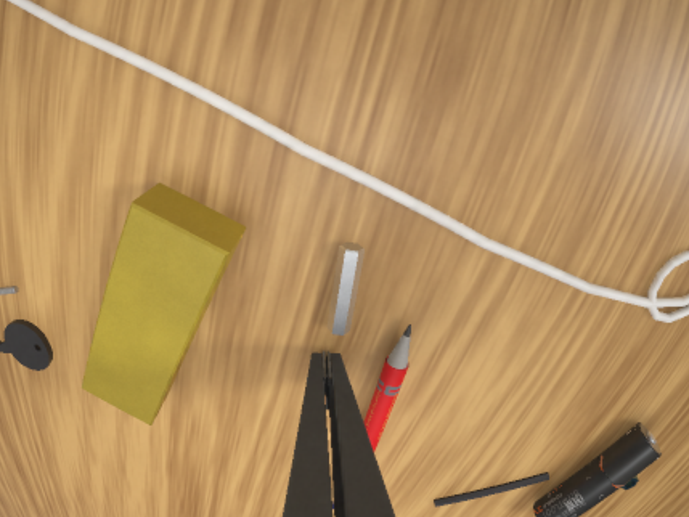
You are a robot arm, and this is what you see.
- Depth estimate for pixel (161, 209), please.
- The estimated depth of pixel (161, 209) from the camera is 12.8 cm.
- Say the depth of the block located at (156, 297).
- The block located at (156, 297) has a depth from the camera of 13.6 cm.
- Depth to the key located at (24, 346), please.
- The distance from the camera to the key located at (24, 346) is 17.4 cm.
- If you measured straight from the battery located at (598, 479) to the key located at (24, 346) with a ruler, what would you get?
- A string stretched from the battery located at (598, 479) to the key located at (24, 346) would measure 28.2 cm.
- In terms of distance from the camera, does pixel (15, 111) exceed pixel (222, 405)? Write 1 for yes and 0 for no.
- 0
